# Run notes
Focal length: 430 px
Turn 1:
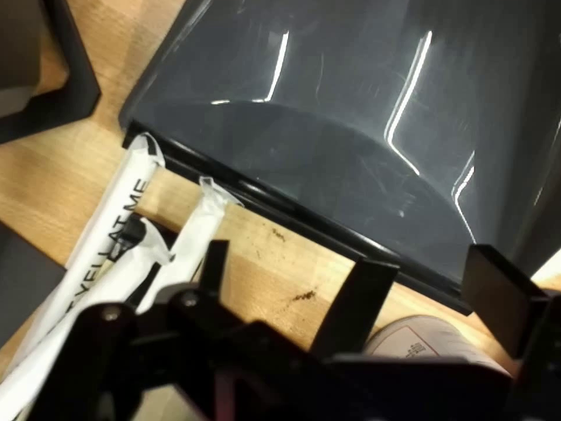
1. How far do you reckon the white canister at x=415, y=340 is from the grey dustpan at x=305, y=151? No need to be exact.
Around 120 mm, point to point.
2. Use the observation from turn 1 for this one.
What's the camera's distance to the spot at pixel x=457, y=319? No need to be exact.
268 mm from the camera.
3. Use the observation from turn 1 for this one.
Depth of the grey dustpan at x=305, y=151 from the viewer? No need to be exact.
It's roughly 221 mm from the lens.
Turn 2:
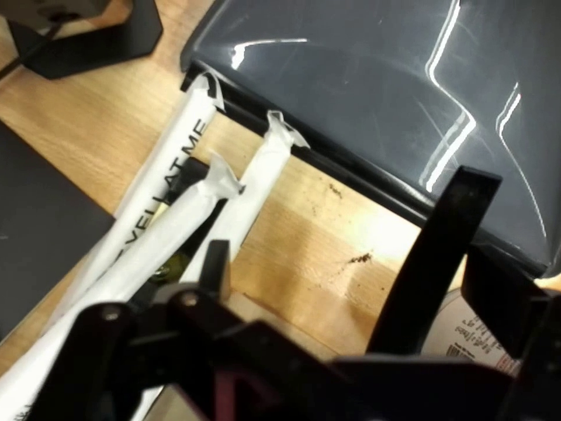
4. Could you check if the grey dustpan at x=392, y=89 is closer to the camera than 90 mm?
No.
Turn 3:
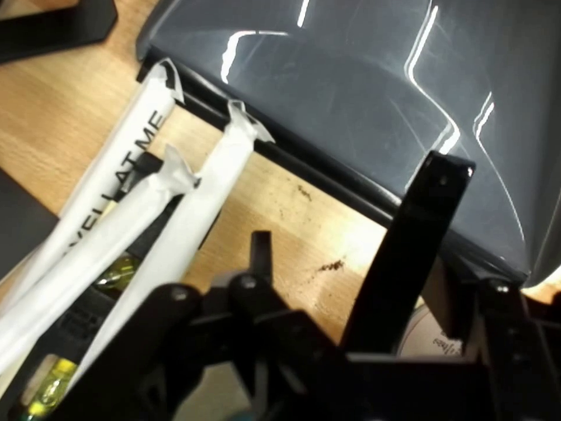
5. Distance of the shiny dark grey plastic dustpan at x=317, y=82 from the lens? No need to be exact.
Its depth is about 202 mm.
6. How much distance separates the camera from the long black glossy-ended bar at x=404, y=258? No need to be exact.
Approximately 136 mm.
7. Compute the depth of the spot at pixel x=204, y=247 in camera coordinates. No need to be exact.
I'd estimate 201 mm.
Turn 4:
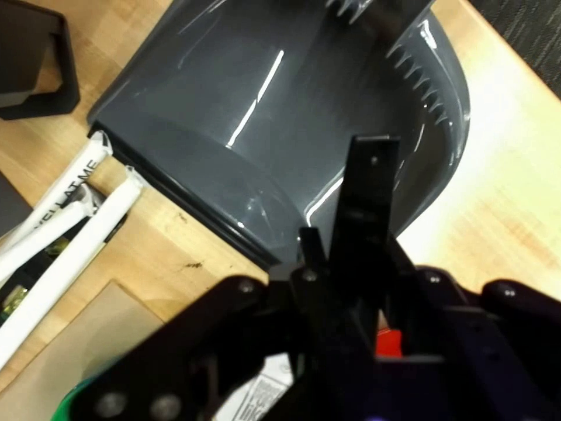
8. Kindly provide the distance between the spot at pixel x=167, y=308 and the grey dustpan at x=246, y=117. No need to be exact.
roughly 166 mm
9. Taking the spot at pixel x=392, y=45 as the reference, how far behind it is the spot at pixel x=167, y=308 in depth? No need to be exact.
Approximately 94 mm.
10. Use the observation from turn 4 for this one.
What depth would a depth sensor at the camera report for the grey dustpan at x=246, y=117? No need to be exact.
I'd estimate 318 mm.
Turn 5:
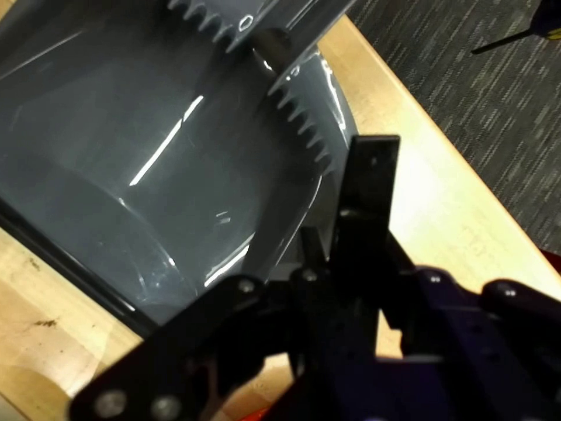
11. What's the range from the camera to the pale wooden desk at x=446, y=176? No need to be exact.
Estimated at 332 mm.
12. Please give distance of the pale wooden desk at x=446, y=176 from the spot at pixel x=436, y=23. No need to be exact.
Just about 1280 mm.
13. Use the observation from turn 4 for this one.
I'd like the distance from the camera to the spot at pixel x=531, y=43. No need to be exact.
Estimated at 1347 mm.
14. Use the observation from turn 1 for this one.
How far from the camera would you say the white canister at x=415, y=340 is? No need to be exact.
Depth: 237 mm.
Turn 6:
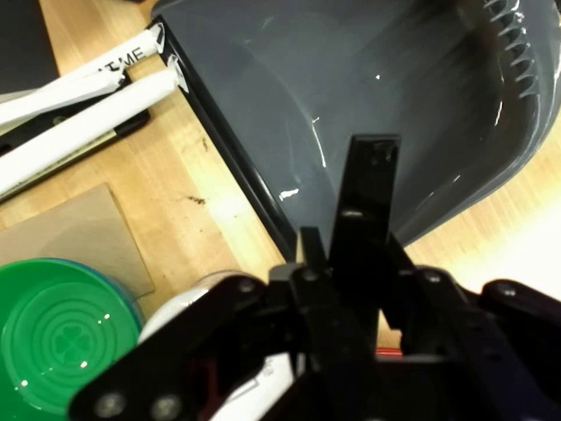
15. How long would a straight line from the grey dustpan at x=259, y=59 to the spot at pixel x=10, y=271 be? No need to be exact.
Roughly 206 mm in a straight line.
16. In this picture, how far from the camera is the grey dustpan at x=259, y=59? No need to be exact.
I'd say 297 mm.
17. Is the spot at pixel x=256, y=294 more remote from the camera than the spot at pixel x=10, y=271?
No.
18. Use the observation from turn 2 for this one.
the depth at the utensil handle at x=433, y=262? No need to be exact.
Its depth is about 151 mm.
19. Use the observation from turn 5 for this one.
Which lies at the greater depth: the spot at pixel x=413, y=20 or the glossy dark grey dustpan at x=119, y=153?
The more distant is the spot at pixel x=413, y=20.
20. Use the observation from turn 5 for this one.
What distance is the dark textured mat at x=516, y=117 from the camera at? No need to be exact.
Around 1468 mm.
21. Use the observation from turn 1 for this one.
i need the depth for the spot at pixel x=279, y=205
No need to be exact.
Roughly 229 mm from the viewpoint.
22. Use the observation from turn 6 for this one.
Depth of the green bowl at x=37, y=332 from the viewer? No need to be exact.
About 281 mm from the camera.
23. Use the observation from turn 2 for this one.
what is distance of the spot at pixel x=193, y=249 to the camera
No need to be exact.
About 191 mm from the camera.
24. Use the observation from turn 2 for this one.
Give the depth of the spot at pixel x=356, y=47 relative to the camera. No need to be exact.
Somewhere near 212 mm.
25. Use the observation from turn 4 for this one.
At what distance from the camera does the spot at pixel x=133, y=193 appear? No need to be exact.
Its depth is about 298 mm.
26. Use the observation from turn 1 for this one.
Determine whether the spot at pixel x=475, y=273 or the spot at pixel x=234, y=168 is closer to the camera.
The spot at pixel x=475, y=273, by the look of it.
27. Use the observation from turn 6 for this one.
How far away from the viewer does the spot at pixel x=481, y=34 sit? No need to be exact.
Estimated at 302 mm.
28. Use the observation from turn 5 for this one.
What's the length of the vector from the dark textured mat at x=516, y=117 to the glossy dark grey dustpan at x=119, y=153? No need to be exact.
That's roughly 1523 mm.
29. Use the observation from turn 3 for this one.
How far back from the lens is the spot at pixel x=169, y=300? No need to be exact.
The spot at pixel x=169, y=300 sits about 110 mm away.
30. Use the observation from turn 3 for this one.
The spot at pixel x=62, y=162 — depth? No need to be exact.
187 mm from the camera.
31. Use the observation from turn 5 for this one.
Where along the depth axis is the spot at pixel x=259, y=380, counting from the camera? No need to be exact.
I'd say 317 mm.
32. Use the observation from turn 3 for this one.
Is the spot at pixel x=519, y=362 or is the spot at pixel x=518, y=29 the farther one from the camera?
The spot at pixel x=518, y=29, by depth.
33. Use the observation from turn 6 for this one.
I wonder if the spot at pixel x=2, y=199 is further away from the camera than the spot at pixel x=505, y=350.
Yes.
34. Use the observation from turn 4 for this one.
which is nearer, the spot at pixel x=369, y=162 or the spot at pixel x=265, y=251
The spot at pixel x=369, y=162 is in front.
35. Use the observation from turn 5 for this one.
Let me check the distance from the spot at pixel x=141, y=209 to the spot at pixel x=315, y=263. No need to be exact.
Just about 173 mm.
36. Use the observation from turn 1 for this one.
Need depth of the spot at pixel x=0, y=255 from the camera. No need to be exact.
206 mm, roughly.
